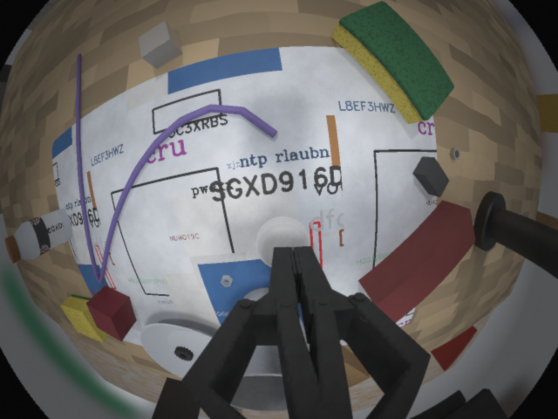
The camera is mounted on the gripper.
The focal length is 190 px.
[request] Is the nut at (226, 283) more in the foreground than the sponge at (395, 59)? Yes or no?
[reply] no
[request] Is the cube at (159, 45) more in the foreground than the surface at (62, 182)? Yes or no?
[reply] yes
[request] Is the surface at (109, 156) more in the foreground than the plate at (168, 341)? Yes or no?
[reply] yes
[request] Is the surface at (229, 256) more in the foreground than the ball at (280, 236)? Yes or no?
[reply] no
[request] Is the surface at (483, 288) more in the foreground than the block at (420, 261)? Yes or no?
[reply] no
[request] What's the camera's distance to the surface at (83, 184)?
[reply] 13.9 cm
